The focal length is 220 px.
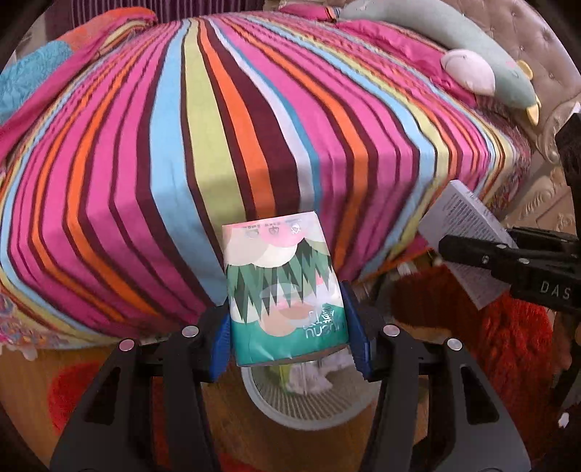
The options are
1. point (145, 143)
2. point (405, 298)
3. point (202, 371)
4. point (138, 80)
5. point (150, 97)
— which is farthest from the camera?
point (405, 298)

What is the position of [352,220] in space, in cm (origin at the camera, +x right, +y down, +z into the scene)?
(6.9, -1.7, 24.0)

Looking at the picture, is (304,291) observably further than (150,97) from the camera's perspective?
No

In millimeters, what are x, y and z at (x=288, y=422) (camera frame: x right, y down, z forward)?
(-3, 293, 261)

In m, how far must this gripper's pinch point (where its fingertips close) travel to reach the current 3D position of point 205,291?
0.152

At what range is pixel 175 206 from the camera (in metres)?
0.153

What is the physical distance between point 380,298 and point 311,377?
0.310 meters

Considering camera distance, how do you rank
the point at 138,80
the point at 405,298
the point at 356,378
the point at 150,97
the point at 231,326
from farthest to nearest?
1. the point at 405,298
2. the point at 356,378
3. the point at 138,80
4. the point at 150,97
5. the point at 231,326

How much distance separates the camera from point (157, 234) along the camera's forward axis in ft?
0.520

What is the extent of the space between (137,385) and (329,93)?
0.287 meters

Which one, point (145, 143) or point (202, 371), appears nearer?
point (202, 371)

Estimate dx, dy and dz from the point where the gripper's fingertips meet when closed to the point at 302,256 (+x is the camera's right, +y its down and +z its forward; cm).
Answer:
(0.6, -2.6, -2.7)

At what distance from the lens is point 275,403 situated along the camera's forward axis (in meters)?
0.311

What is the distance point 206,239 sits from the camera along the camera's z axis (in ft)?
0.602

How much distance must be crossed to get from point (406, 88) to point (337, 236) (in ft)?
0.973

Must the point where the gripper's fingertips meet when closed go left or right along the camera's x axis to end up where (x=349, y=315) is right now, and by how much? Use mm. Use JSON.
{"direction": "right", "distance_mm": 26}

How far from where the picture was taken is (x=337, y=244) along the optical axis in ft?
0.880

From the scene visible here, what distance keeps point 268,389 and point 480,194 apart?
59.7 cm

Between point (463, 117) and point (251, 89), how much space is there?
39.6 centimetres

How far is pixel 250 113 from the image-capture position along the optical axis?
0.180 m

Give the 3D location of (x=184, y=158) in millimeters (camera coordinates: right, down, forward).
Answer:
(-83, -62, 154)

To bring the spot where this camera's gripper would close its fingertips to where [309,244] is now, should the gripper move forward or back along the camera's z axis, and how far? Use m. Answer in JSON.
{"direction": "back", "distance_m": 0.023}

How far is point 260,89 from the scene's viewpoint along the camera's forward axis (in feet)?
0.661

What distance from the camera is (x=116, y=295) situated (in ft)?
0.611

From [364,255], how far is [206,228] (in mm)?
239

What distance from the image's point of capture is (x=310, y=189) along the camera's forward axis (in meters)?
0.185

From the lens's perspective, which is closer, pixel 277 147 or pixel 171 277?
pixel 277 147
